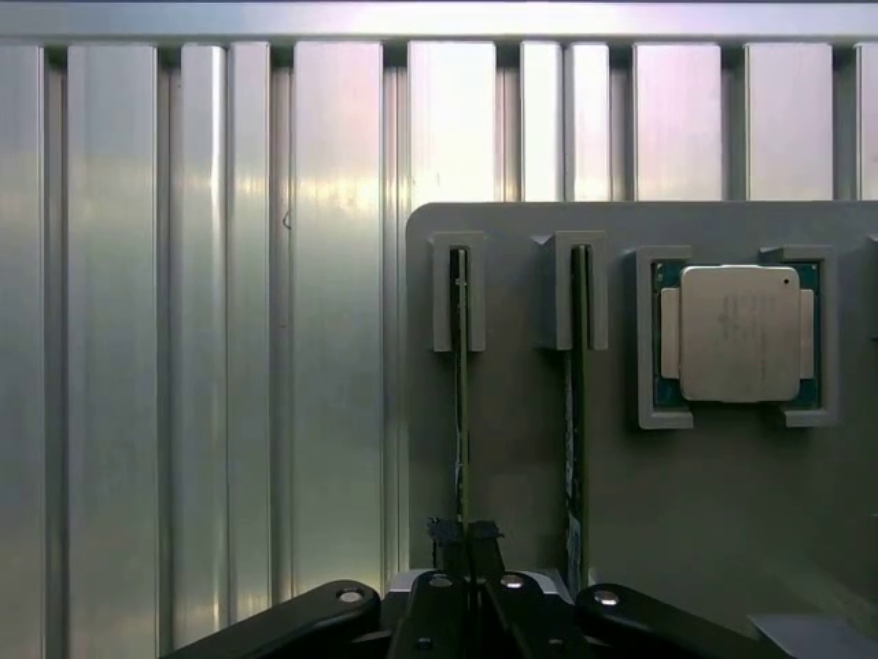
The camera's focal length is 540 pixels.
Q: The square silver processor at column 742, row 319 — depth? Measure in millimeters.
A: 167 mm.
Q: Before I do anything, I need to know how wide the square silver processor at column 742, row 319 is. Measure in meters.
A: 0.038 m.
